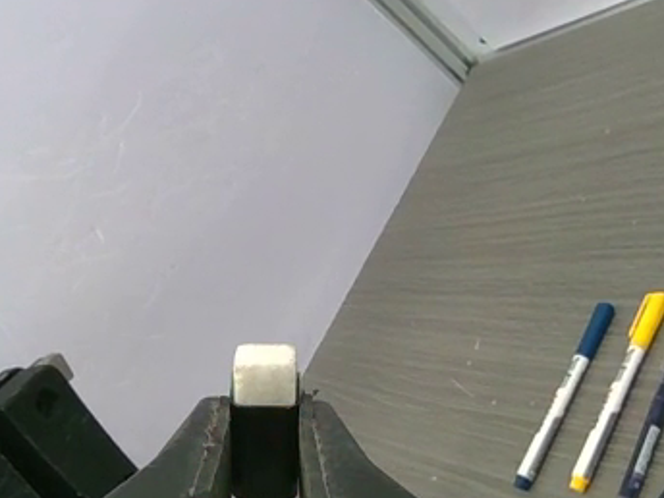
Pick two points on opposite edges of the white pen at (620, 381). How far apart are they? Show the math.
True size ≈ 14.0 cm
Opposite edges: (572, 489), (660, 292)
Size in pixels = √((660 - 572)² + (489 - 292)²) = 216 px
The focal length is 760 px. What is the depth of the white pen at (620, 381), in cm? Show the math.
Depth = focal length · true size / size in pixels = 760 · 14.0 / 216 = 49.3 cm
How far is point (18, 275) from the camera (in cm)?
74.9
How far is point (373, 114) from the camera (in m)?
0.91
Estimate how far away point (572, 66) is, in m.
0.74
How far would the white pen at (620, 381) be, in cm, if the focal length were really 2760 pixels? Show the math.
Depth = focal length · true size / size in pixels = 2760 · 14.0 / 216 = 178.9 cm
